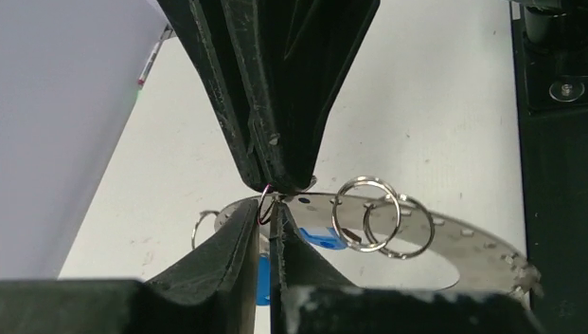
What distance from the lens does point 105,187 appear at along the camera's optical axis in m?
0.758

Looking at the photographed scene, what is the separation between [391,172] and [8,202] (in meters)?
0.626

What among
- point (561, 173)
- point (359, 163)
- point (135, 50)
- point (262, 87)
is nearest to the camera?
point (262, 87)

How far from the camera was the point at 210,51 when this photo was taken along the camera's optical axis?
0.400ft

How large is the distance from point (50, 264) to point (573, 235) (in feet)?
2.592

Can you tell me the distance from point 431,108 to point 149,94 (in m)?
0.592

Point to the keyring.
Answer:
(429, 232)

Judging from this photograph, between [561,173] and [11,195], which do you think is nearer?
[561,173]

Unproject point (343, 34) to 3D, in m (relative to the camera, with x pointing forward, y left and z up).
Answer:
(0.142, -0.017, 0.046)

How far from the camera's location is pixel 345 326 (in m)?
0.032

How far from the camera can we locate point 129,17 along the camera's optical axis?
909mm

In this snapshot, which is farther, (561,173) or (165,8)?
(561,173)

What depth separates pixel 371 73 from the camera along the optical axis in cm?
58.4

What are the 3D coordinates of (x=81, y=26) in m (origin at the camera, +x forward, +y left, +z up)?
(0.803, 0.427, 0.283)

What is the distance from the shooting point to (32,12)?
71.5 cm

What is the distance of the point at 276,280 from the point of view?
81 millimetres

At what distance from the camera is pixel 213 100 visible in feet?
0.423

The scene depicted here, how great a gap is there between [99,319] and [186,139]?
70.7cm
